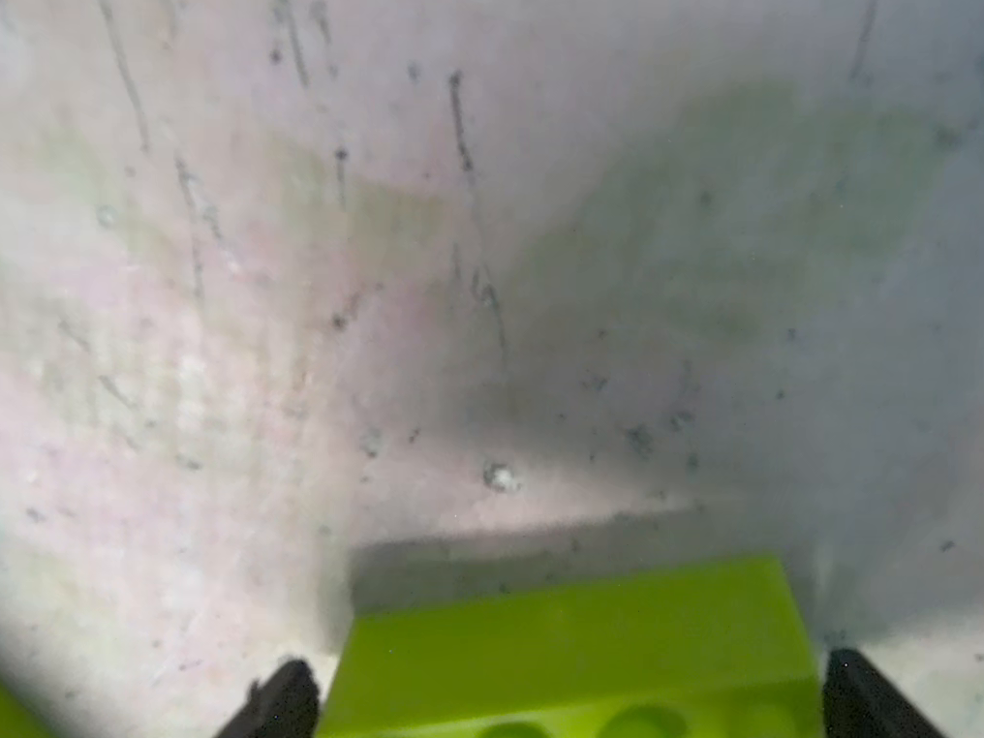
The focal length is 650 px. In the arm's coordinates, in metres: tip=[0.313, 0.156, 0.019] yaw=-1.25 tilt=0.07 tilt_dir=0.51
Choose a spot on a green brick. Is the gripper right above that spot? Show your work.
Green brick: pixel (580, 722)
Where the gripper would land: (557, 679)
Gap right in the image ≈ 0.003 m
Gap up in the image ≈ 0.005 m (as if seen from straight overhead; perspective puts the point's pixel below the landing spot)
Image right, in the arm's axes = (cos(yaw), sin(yaw)) = (cos(-1.25), sin(-1.25)) = (0.315, -0.949)
Image up, in the arm's axes = (-sin(yaw), cos(yaw)) = (0.949, 0.315)
Move = gap right × image right + gap up × image up = 0.003 × (0.315, -0.949) + 0.005 × (0.949, 0.315) = (0.006, -0.001) m
New position = tip + move = (0.313, 0.156) + (0.006, -0.001) = (0.319, 0.155) m
Length of the move = √(0.006² + (-0.001)²) = 0.006 m
Lined up (within 0.02 m)? 0.006 < 0.02, so yes
